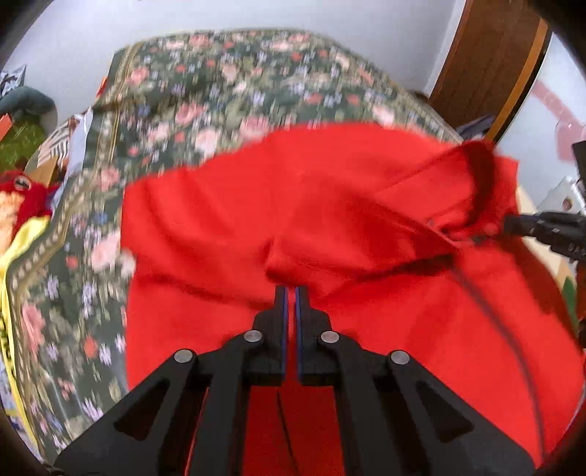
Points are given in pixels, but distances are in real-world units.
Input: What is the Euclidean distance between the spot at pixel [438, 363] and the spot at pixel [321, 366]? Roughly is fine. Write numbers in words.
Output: eleven centimetres
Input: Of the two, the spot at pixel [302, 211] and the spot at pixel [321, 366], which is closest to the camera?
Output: the spot at pixel [321, 366]
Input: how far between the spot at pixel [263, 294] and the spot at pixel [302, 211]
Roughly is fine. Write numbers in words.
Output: six centimetres
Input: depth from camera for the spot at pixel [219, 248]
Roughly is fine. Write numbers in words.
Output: fifteen centimetres
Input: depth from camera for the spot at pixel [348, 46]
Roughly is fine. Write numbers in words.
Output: one hundred eight centimetres
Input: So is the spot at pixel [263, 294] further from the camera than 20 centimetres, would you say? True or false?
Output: false
